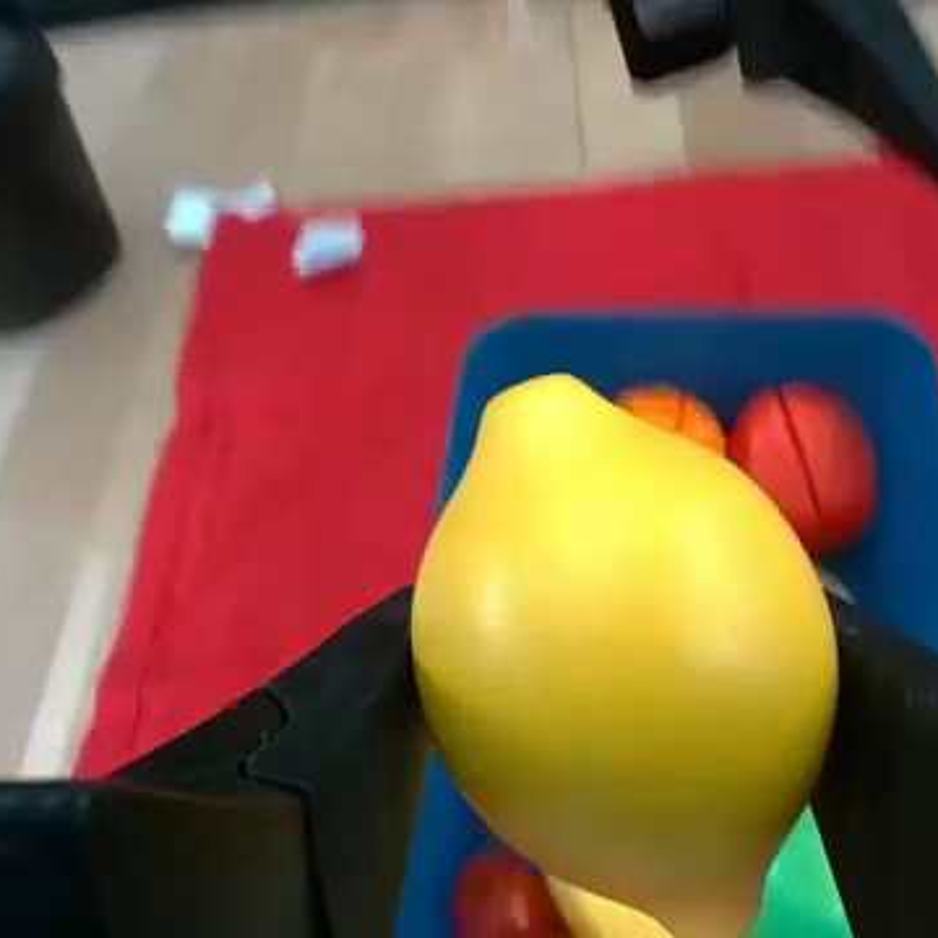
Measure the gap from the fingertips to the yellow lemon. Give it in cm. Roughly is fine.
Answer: 3
